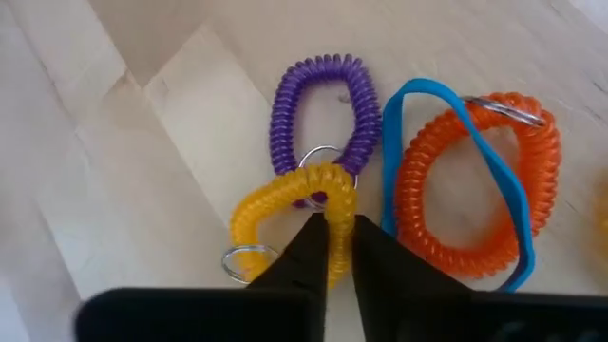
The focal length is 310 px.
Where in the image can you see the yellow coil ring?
(284,205)

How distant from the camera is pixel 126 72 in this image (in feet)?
0.403

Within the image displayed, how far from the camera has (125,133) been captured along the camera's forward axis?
4.79 inches

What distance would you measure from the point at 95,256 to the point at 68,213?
0.024m

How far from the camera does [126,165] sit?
0.121 metres

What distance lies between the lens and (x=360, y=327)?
9.4 centimetres

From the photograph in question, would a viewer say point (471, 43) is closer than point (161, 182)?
Yes

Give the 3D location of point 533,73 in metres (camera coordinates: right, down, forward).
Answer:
(0.058, -0.026, 0.079)

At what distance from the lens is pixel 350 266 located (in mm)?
96

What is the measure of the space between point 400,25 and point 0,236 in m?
0.198

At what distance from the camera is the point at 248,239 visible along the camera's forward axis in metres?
0.102

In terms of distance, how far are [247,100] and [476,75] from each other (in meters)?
0.070

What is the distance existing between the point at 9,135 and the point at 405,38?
7.18 inches

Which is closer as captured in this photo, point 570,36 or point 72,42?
point 570,36

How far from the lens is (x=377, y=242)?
8.2 cm

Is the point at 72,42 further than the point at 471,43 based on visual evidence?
Yes

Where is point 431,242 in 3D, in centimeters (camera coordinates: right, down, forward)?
(3.5, 1.9, 8.7)

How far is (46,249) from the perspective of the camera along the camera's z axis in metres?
0.135
